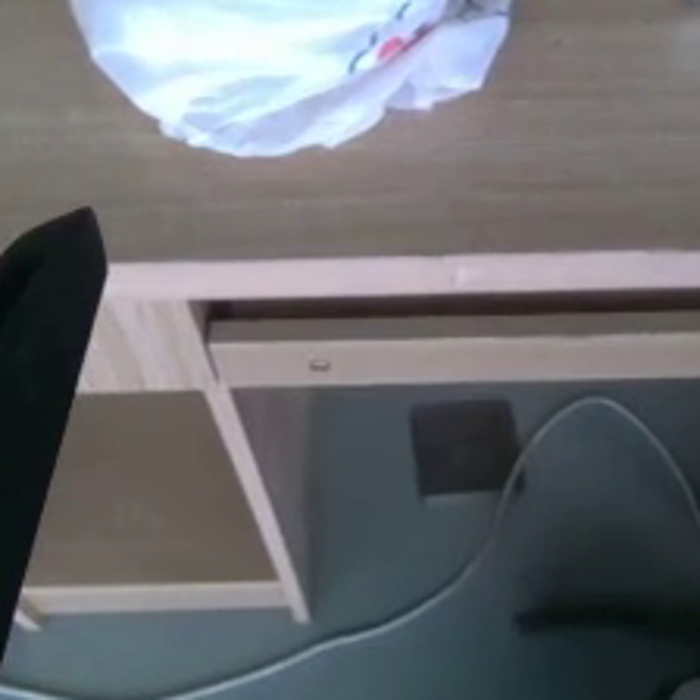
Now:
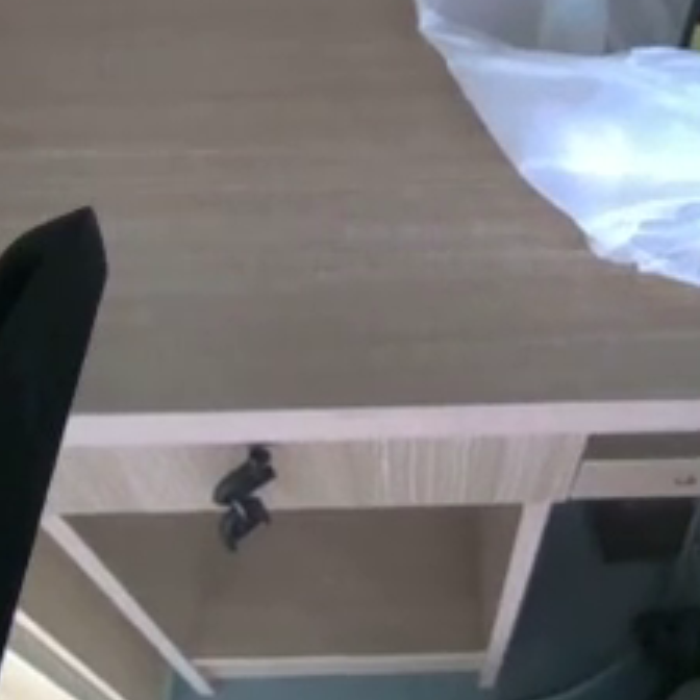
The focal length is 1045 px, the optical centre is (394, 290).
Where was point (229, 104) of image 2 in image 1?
out of view
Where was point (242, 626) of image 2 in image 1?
[55, 557]
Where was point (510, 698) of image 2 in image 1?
[325, 632]
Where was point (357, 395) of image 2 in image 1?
out of view
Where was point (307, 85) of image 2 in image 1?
out of view
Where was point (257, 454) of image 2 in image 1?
out of view
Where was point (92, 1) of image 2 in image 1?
out of view
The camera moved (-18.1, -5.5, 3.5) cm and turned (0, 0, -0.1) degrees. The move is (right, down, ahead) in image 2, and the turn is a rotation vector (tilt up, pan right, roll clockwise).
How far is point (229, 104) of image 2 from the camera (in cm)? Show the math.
In image 1: out of view, so can't triangulate
Depth ≈ 48.0 cm
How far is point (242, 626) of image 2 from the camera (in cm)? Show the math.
In image 1: (55, 557)
Lens distortion: small
With the camera's turn undone = (55, 557) rotated by (0, 0, 0.1) degrees = (55, 556)
Parallax in x = 55 - 242 = -187 px
Pixels from centre = 55 - 394 = -339 px
Depth = (focal length · move right - pixels from centre · move ahead) / parallax = (1045 · (-18.1) - (-339) · 3.5) / (-187) = (-18914.5 - (-1186.5)) / (-187) = -17728 / (-187) = 94.8 cm
